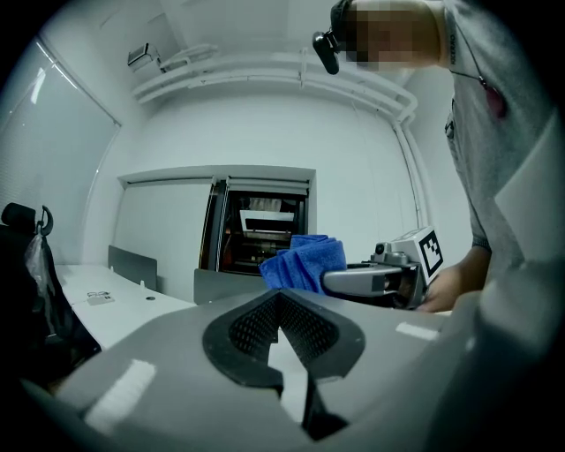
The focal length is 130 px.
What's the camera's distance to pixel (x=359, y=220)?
About 89.9 cm from the camera.
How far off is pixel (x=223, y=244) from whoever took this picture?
It's about 107.5 cm away.
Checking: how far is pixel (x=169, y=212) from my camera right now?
It's 100.3 cm away.
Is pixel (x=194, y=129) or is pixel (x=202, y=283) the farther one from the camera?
That would be pixel (x=194, y=129).
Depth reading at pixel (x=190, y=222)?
Approximately 99.4 cm.
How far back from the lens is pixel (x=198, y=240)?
Close to 96.8 cm.
